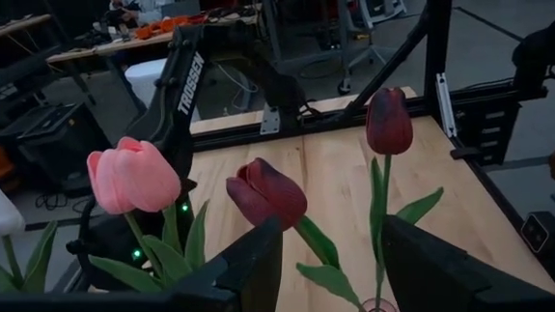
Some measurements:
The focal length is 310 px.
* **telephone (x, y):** No telephone in this image
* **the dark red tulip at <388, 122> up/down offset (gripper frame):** 2 cm up
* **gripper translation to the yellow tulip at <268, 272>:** Not found
